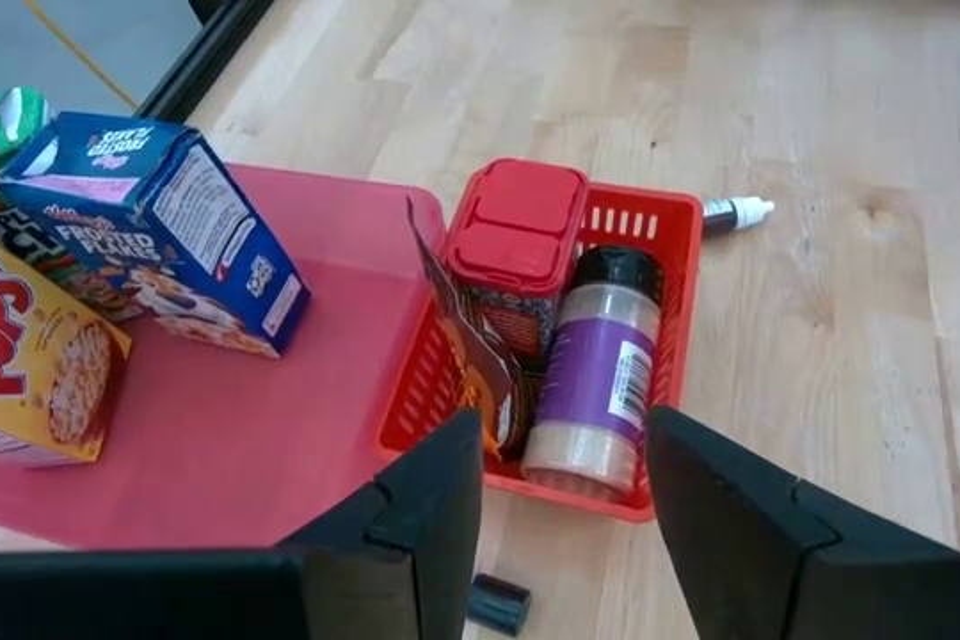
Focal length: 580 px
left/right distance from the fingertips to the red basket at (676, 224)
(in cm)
Right by 7.1 cm
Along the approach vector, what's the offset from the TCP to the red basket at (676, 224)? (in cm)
Approximately 17.8 cm
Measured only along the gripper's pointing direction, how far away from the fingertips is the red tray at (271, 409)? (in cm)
Approximately 16.9 cm
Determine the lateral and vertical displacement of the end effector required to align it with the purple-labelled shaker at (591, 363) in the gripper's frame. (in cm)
Right by 2.5 cm and down by 4.2 cm
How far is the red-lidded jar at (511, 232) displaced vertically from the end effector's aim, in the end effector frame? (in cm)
Up by 1.1 cm
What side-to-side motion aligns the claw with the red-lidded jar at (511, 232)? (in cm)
Left by 0.8 cm
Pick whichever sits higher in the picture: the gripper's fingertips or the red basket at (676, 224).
The red basket at (676, 224)
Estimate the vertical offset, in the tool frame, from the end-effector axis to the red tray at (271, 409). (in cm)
Down by 8.8 cm
